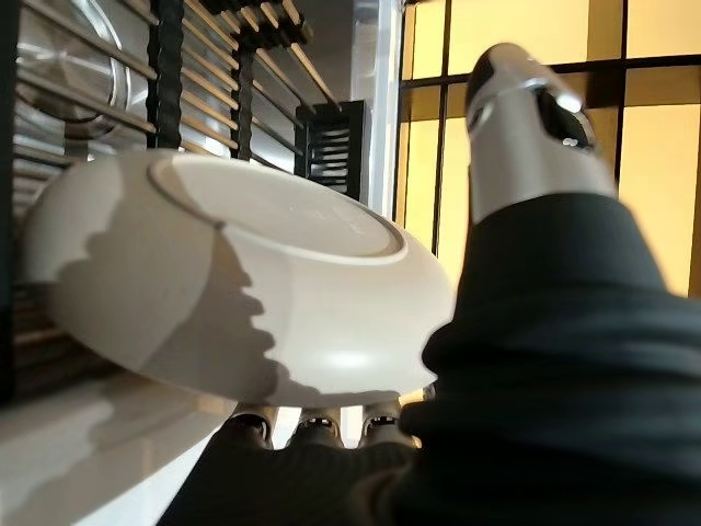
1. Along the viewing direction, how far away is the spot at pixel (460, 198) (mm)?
534 mm
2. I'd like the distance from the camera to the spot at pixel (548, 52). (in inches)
19.4 in
